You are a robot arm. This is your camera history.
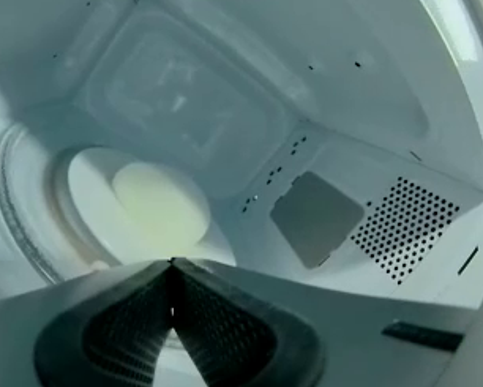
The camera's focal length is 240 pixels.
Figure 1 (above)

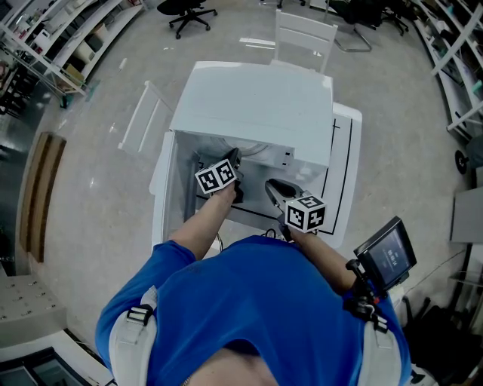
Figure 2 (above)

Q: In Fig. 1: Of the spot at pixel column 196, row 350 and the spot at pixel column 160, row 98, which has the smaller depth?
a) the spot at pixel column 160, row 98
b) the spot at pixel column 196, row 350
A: b)
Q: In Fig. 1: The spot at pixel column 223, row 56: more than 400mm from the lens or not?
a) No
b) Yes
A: a)
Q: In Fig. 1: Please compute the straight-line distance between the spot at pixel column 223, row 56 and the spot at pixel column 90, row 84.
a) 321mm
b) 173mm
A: b)
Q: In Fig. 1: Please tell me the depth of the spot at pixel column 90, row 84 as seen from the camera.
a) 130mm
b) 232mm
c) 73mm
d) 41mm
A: b)
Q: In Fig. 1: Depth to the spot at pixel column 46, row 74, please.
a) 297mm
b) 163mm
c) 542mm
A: b)
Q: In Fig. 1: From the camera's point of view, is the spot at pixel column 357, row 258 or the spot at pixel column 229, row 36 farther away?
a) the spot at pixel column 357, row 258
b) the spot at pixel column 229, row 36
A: b)
